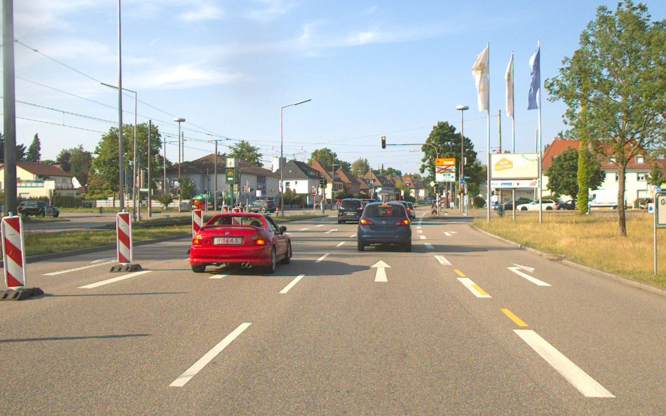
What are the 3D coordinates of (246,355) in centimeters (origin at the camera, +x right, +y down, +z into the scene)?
(-84, 137, 695)

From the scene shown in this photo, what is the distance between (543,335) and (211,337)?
3.80 meters

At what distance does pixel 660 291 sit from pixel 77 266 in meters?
12.0

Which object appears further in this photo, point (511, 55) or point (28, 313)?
point (511, 55)

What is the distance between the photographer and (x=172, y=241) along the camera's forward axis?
2527cm

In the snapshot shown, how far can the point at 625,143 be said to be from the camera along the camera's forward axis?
26.8 meters

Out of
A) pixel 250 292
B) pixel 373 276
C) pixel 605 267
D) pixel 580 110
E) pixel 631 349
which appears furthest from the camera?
pixel 580 110

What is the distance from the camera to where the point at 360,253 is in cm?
2073

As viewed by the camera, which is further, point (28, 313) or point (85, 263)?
point (85, 263)

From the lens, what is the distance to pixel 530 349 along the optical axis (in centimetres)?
730

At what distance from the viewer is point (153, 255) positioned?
19.3 meters

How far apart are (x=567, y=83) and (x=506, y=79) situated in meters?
17.3

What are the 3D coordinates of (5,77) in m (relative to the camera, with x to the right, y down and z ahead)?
(-9.17, -3.50, 20.33)

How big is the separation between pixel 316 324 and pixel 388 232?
12680mm

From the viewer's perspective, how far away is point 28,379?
5.99 metres

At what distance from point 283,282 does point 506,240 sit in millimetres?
16826

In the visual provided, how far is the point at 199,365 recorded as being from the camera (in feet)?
21.4

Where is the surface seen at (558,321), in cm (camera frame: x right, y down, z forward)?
(291, 141, 898)

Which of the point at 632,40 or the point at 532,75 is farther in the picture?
the point at 532,75

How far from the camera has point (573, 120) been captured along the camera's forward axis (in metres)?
33.5

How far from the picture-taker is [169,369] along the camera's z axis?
633cm

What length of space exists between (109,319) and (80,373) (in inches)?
110

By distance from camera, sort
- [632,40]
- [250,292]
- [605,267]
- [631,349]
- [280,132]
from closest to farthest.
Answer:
[631,349]
[250,292]
[605,267]
[632,40]
[280,132]
